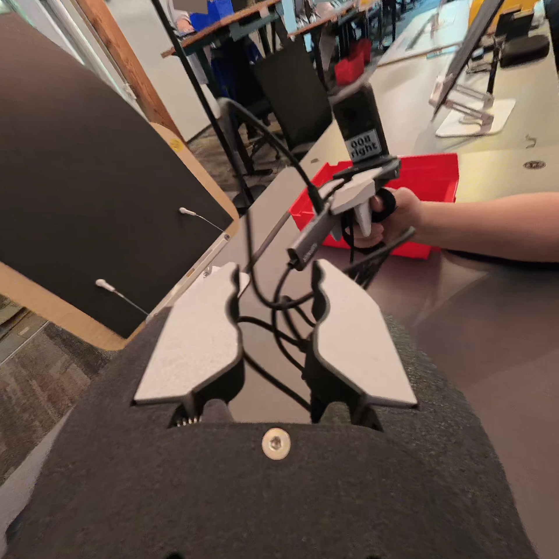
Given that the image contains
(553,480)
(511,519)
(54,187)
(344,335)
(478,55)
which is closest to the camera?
(511,519)

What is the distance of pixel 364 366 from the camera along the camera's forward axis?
7.0cm

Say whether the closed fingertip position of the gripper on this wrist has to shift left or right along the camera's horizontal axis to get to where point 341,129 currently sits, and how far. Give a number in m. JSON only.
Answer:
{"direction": "right", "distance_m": 0.079}

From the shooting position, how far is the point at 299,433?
51 millimetres

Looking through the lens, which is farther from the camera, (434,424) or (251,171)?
(251,171)

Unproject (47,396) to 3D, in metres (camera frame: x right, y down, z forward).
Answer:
(-1.518, 0.768, 1.533)

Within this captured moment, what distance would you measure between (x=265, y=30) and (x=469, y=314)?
11.181ft

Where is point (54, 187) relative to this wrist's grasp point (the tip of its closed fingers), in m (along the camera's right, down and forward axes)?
(-0.304, -0.116, 0.174)

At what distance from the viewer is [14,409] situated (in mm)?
1557

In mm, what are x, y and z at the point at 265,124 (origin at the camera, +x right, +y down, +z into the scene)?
(-162, -1816, 2747)

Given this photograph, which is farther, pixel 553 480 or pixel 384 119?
pixel 384 119

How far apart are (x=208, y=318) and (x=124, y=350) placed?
1.07 inches

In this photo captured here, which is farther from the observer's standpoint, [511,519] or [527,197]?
[527,197]

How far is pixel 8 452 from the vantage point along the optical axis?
1.35 m

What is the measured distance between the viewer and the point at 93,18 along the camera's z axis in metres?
1.96

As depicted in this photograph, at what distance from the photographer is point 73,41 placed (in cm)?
316.7

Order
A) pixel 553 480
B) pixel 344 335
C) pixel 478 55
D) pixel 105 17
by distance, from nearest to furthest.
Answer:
pixel 344 335
pixel 553 480
pixel 478 55
pixel 105 17

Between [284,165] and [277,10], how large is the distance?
1329 mm

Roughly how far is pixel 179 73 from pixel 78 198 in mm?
5779

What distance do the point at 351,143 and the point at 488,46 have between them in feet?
4.75

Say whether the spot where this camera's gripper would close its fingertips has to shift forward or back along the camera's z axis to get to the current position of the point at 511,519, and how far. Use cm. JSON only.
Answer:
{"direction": "back", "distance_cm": 10.1}

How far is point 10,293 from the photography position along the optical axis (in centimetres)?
28.1

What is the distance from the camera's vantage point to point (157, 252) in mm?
386

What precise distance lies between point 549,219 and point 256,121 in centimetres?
42.6

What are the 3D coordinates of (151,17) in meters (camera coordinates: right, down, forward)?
(-2.126, -4.366, 3.905)

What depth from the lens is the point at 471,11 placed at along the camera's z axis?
1298 millimetres

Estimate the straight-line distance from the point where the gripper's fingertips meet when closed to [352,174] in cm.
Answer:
20.0
